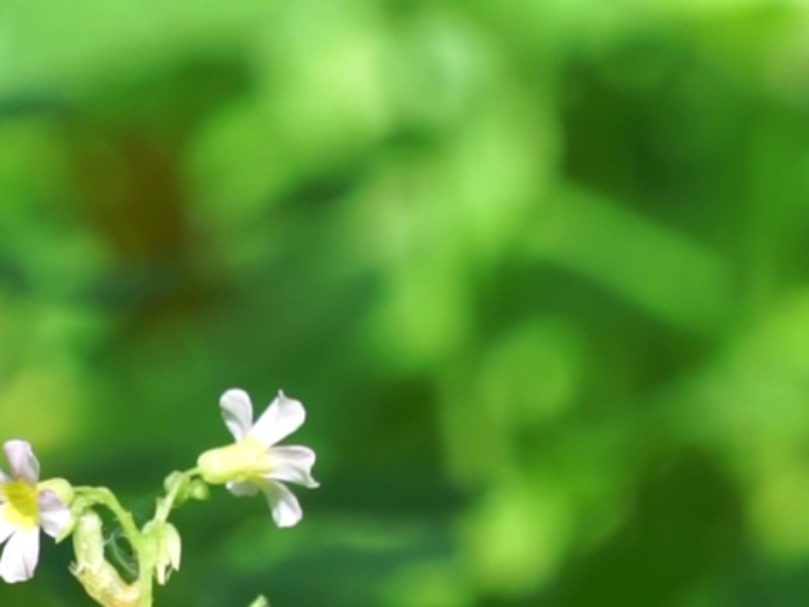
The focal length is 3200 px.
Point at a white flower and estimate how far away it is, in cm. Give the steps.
Location: (12, 509)
Opposite edges: (4, 441), (30, 576)
Apparent span = √((30 − 4)² + (576 − 441)²) = 137 px
Actual span ≈ 1.2 cm
Depth = focal length × actual span ÷ apparent span = 3200 × 1.2 ÷ 137 = 28.0 cm
